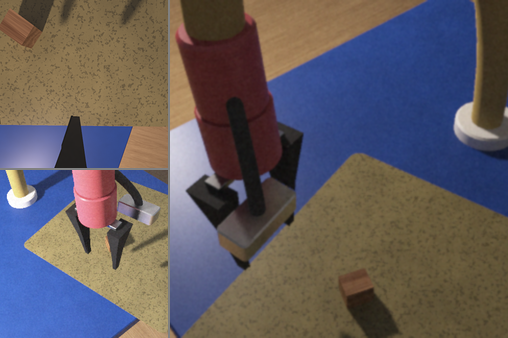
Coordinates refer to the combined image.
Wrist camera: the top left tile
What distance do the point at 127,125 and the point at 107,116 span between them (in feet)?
0.108

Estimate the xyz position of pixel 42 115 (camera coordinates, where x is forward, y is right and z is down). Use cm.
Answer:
(19.1, -6.1, 4.6)

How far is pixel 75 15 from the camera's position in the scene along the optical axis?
0.171 meters

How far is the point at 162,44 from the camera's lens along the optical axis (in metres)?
0.173

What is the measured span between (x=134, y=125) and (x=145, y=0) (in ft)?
0.554

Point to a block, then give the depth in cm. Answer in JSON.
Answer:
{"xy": [19, 29], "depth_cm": 14.9}

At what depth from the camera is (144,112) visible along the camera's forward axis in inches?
7.33

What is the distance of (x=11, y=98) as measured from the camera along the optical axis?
0.189m

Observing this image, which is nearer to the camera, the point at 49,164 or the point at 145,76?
the point at 145,76

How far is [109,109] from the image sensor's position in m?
0.187

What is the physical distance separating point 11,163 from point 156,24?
293mm

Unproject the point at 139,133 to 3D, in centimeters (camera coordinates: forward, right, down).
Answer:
(87.5, 37.6, 33.8)

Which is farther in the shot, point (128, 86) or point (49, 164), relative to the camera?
point (49, 164)

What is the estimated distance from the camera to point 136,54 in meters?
0.176

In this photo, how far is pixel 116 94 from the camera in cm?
18.4

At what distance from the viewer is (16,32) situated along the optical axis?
14.9cm

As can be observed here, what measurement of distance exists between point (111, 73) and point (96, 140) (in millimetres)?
102

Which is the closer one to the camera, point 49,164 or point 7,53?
point 7,53
